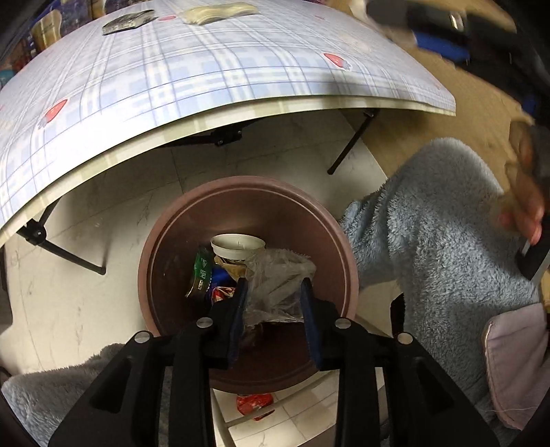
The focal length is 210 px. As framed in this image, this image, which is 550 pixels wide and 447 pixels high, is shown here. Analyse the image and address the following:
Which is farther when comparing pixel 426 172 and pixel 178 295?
pixel 178 295

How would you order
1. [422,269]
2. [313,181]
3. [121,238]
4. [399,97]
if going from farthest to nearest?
[313,181]
[121,238]
[399,97]
[422,269]

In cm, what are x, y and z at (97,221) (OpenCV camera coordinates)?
(-54.2, -2.1, 48.4)

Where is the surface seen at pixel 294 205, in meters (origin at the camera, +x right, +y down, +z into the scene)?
(0.028, -0.031, 0.284)

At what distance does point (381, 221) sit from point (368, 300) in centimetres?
47.6

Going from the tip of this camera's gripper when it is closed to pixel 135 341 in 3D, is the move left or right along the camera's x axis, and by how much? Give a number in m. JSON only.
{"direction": "left", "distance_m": 0.054}

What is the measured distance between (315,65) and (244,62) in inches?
2.63

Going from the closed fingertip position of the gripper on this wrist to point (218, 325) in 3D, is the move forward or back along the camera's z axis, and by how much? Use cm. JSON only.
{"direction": "back", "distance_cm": 5.0}

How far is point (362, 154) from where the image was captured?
0.821 m

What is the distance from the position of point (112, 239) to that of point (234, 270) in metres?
0.440

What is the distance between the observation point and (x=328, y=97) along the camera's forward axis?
155mm

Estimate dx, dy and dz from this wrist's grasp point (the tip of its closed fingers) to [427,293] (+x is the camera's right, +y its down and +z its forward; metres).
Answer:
(0.149, 0.029, 0.028)

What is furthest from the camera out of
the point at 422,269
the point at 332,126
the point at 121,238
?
the point at 332,126

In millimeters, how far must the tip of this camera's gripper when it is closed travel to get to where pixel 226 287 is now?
210

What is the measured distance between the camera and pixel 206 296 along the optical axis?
0.319 meters

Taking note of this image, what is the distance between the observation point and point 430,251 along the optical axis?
0.166m

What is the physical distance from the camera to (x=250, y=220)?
35.1 centimetres

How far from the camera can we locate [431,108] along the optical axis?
26.0cm

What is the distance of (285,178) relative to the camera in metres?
0.677

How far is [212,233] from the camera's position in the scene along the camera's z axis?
332 mm

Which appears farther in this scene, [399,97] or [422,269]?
[399,97]

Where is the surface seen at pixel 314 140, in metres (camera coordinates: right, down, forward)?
(0.160, -0.346, 0.769)

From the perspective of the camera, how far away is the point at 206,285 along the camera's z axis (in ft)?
1.060

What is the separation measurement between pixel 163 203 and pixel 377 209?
1.809 feet

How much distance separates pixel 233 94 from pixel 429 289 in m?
0.234

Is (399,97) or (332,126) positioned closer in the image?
(399,97)

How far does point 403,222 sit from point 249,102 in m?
0.206
